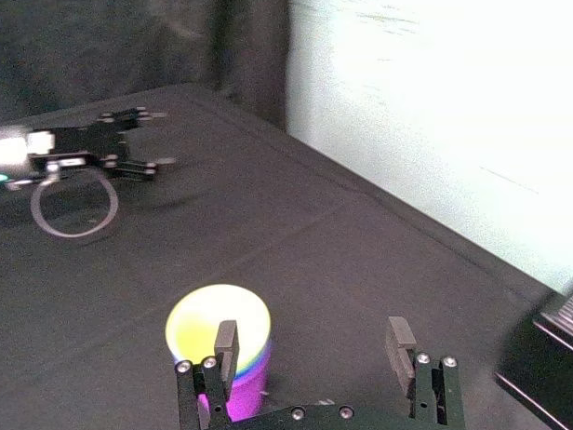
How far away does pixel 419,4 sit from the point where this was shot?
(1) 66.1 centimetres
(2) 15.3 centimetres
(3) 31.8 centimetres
(1)
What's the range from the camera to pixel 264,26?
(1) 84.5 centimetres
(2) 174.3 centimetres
(1)
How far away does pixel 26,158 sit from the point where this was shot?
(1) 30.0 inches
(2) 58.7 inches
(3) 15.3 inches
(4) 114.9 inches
(3)
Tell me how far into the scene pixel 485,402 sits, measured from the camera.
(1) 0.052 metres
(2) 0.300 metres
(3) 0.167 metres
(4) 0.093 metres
(2)
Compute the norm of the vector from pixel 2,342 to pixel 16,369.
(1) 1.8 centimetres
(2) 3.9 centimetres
(2)
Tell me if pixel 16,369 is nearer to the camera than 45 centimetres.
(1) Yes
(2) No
(1)
